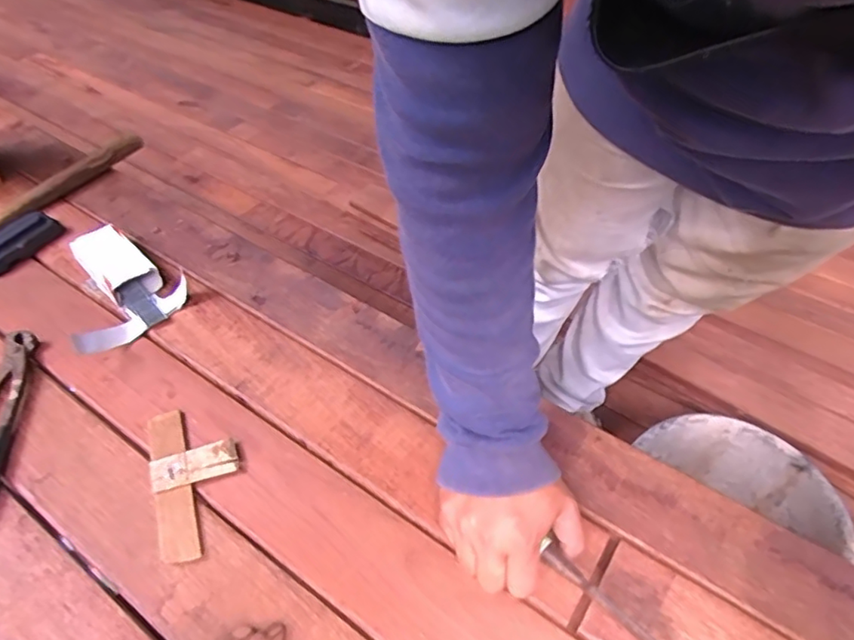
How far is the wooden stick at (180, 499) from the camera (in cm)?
50.7
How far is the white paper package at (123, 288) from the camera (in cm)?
66.9
